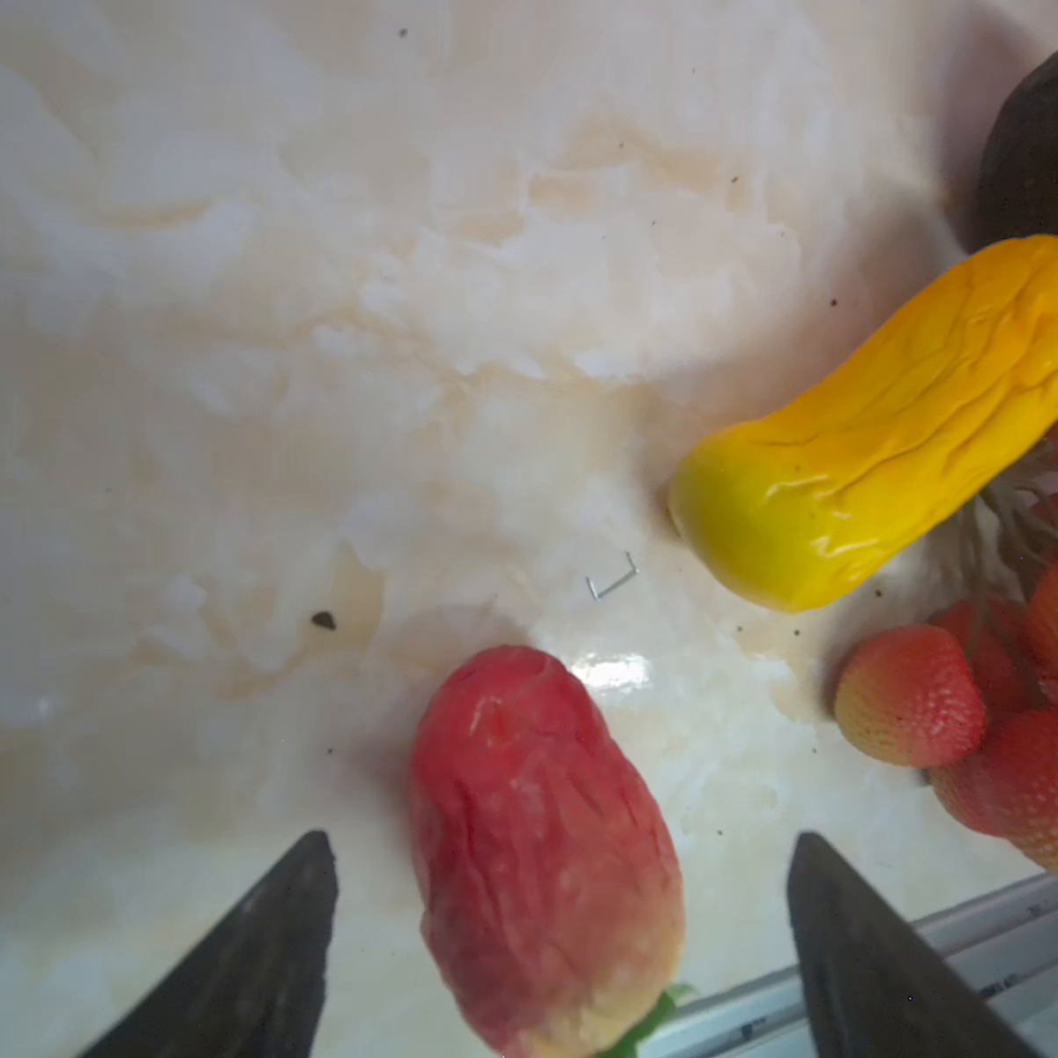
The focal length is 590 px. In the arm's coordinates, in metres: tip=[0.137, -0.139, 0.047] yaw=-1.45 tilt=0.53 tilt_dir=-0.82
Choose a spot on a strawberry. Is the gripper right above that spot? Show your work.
Strawberry: pixel (909, 703)
Spot straight below the gripper: (544, 854)
Offset right in the image ≈ 0.114 m
Offset up in the image ≈ -0.005 m (as if seen from straight overhead; perspective puts the point's pixel above the landing spot)
Image right, in the arm's axes = (cos(yaw), sin(yaw)) = (cos(-1.45), sin(-1.45)) = (0.121, -0.993)
Image up, in the arm's axes = (-sin(yaw), cos(yaw)) = (0.993, 0.121)
Move = offset right * image right + offset up * image up = 0.114 * (0.121, -0.993) + (-0.005) * (0.993, 0.121) = (0.009, -0.114) m
Goal = tip + move = (0.137, -0.139) + (0.009, -0.114) = (0.146, -0.253) m
Distance to move = sqrt(0.009^2 + (-0.114)^2) = 0.114 m
Lined up (within 0.02 m)? 0.114 >= 0.02, so no
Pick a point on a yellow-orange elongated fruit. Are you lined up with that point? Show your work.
Yellow-orange elongated fruit: pixel (809, 490)
Spot straight below the gripper: (544, 854)
Offset right in the image ≈ 0.058 m
Offset up in the image ≈ 0.052 m
Image right, in the arm's axes = (cos(yaw), sin(yaw)) = (cos(-1.45), sin(-1.45)) = (0.121, -0.993)
Image up, in the arm's axes = (-sin(yaw), cos(yaw)) = (0.993, 0.121)
Move = offset right * image right + offset up * image up = 0.058 * (0.121, -0.993) + 0.052 * (0.993, 0.121) = (0.059, -0.051) m
Goal = tip + move = (0.137, -0.139) + (0.059, -0.051) = (0.196, -0.190) m
Distance to move = sqrt(0.059^2 + (-0.051)^2) = 0.078 m
Lined up (within 0.02 m)? 0.078 >= 0.02, so no
